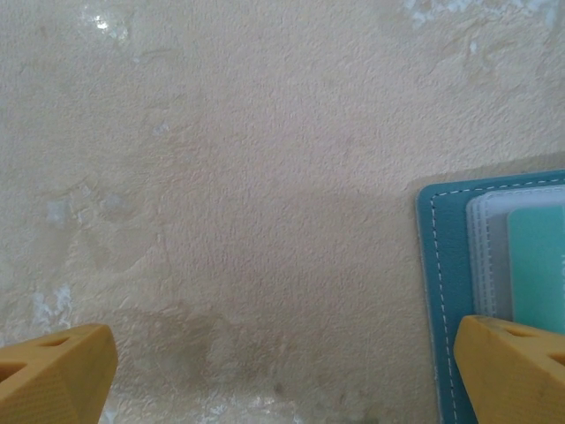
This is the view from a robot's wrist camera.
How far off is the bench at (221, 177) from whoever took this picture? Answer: Approximately 10.6 cm
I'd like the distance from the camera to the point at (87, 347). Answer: Approximately 8.4 cm
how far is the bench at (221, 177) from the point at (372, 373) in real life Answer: Approximately 7.3 cm
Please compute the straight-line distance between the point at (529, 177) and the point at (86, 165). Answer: Approximately 13.2 cm
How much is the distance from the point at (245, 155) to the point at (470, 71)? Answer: Approximately 7.0 cm
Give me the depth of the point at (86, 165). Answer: Approximately 11.2 cm
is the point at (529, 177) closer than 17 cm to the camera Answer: Yes
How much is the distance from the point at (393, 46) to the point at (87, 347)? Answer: Approximately 11.6 cm
